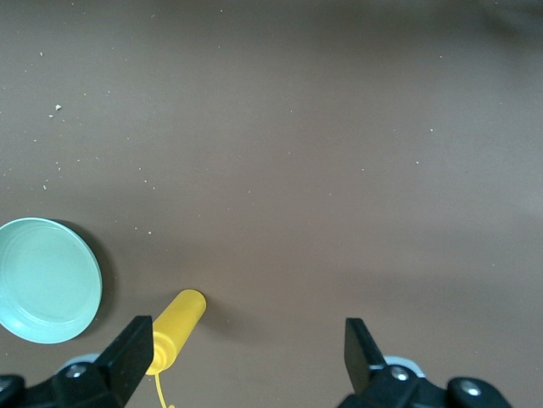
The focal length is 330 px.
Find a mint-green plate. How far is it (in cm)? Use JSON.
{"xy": [49, 269], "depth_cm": 51.1}
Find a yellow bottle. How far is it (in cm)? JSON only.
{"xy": [176, 322], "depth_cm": 40.7}
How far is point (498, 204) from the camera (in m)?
0.43
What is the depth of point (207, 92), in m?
0.46
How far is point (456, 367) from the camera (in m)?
0.47
